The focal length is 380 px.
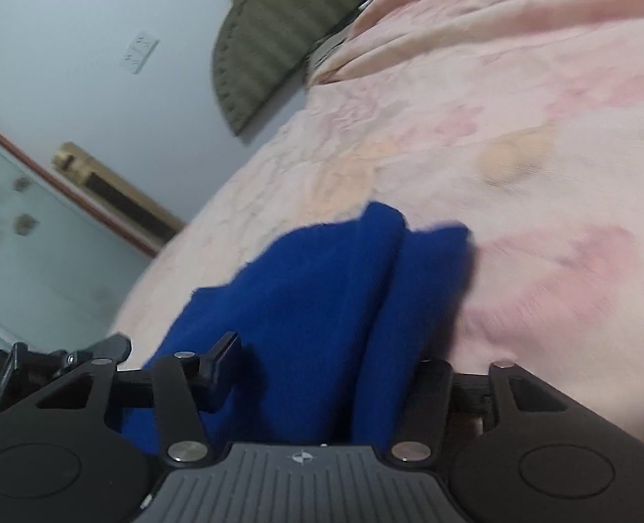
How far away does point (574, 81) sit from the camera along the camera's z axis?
0.391 feet

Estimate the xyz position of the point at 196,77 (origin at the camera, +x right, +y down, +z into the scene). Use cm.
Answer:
(-46.7, -69.0, 124.9)

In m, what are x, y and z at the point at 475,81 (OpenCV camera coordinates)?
(0.089, -0.101, 0.186)

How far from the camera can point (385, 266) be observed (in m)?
0.117

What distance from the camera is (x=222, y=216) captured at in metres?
0.525

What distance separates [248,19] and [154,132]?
591 millimetres

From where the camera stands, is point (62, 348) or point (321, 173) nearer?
point (321, 173)

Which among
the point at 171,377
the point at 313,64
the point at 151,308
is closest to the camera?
the point at 171,377

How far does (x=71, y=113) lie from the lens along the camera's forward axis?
50.08 inches

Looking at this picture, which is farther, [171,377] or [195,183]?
[195,183]

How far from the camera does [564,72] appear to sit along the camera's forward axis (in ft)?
0.416

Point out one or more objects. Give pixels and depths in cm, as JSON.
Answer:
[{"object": "olive padded headboard", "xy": [285, 7], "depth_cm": 108.2}, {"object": "wrinkled peach-pink sheet", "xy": [561, 155], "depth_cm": 11.3}]

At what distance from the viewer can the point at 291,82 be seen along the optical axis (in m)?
1.278

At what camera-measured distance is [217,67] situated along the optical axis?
3.938 feet

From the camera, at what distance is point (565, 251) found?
0.097m

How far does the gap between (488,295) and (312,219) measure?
0.167 meters

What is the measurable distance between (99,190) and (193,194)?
421mm

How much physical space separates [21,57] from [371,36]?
168.2cm
